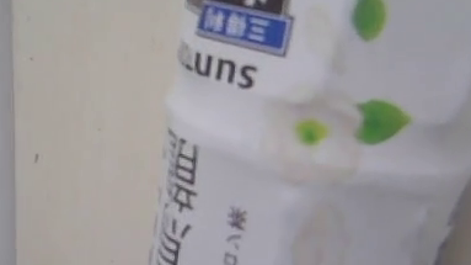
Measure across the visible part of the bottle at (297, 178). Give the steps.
Real size ~ 5.4 cm
Endpoints: (165, 156), (455, 206)
Apparent size = sqrt((455 - 165)**2 + (206 - 156)**2) = 294 px
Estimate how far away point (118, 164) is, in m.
0.213
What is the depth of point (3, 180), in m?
0.247
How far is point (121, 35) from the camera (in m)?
0.206
